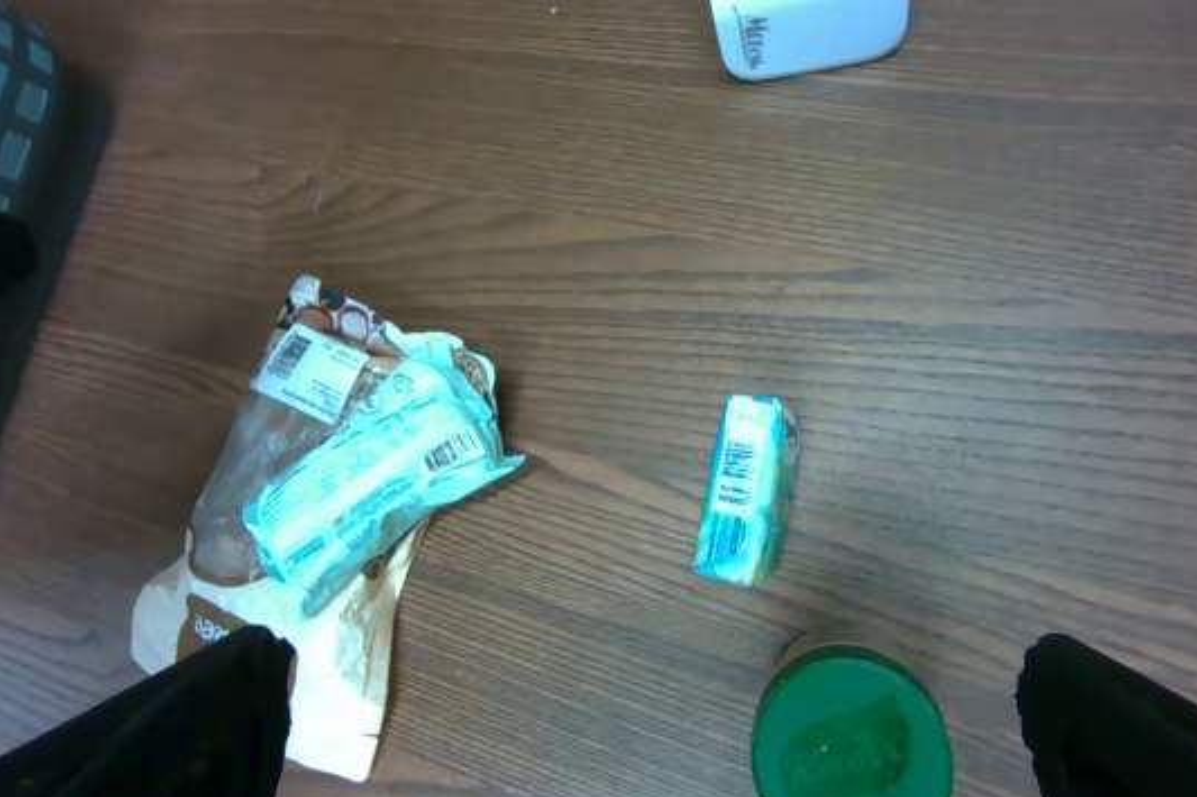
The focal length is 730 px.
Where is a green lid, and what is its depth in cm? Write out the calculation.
Position in the image: (847, 741)
Endpoints: (755, 726), (942, 726)
Span in pixels = 942 - 755 = 187 px
Real span: about 5.9 cm
Distance from the camera = focal length * real span / span in pixels = 730 * 5.9 / 187 = 23.0 cm
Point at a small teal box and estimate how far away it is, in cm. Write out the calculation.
Position in the image: (757, 441)
Endpoints: (733, 583), (769, 396)
Span in pixels = sqrt((769 - 733)^2 + (583 - 396)^2) = 190 px
Real span: about 7.5 cm
Distance from the camera = focal length * real span / span in pixels = 730 * 7.5 / 190 = 28.8 cm
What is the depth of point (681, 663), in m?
0.334
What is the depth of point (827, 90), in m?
0.367
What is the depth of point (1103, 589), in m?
0.301
